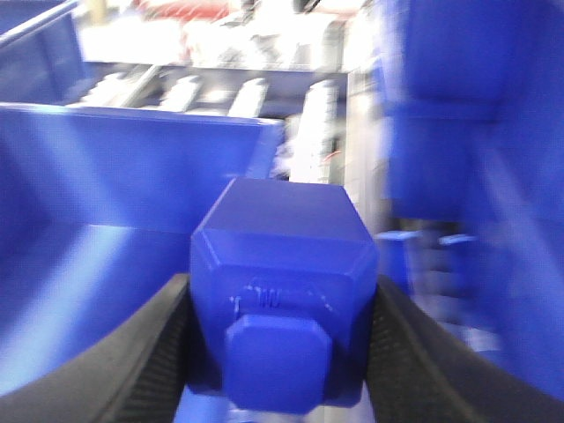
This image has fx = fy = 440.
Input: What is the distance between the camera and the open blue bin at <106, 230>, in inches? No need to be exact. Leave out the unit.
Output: 24
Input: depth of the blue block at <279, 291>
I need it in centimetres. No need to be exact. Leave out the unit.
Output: 10
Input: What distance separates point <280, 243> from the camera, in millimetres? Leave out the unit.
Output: 102
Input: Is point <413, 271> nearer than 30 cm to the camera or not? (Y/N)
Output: N.
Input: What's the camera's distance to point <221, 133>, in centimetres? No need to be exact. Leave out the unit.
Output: 48
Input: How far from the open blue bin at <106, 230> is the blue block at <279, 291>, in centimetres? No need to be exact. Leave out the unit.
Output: 56
